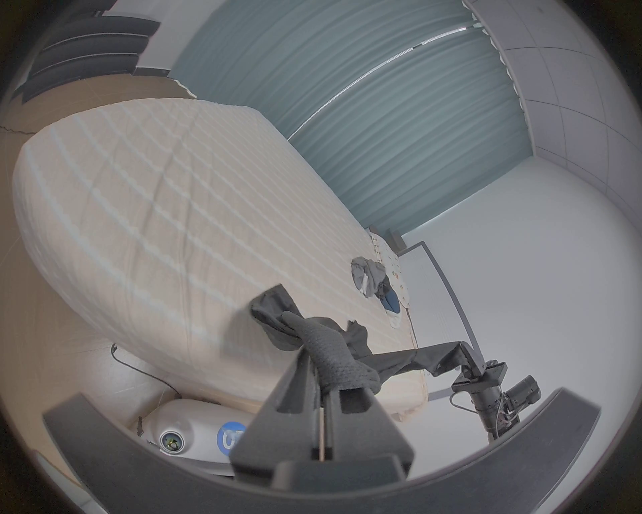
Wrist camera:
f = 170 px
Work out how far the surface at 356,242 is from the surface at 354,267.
0.36 metres.

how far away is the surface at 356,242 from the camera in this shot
1.21 metres.

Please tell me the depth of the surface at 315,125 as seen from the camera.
1.36 metres.

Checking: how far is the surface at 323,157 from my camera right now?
1.56 metres.

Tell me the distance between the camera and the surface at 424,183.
1.62 metres.

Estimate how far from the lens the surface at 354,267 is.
0.90 metres.

